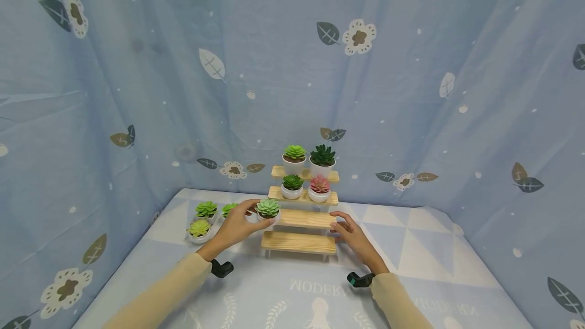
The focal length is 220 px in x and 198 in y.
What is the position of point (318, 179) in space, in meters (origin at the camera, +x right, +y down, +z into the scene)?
(0.065, 0.044, 0.588)

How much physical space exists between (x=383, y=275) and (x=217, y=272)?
0.364 metres

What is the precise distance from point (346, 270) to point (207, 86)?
0.660 m

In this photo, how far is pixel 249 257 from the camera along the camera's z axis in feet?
1.976

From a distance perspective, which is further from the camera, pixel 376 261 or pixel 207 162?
pixel 207 162

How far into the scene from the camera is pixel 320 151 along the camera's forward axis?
58.6 cm

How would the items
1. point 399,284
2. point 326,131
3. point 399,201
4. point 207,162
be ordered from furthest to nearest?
point 399,201
point 207,162
point 326,131
point 399,284

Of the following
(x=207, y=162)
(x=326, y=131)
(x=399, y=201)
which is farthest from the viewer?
(x=399, y=201)

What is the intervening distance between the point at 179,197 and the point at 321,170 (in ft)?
1.705

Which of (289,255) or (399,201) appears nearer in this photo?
(289,255)

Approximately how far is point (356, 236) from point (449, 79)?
52.4 cm

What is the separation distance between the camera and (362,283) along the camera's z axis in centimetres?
50.6

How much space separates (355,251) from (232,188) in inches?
19.49

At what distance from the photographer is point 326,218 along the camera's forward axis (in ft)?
1.997

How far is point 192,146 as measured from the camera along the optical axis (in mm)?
687

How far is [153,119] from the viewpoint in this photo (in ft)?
1.973

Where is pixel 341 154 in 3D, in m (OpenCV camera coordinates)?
(0.157, -0.040, 0.720)

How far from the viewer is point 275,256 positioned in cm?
60.3

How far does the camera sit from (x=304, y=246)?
574mm

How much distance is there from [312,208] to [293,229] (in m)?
0.126

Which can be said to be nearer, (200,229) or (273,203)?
(273,203)

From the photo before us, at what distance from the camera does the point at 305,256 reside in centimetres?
61.2

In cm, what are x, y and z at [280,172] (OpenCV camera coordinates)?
(-4.2, 2.5, 63.9)
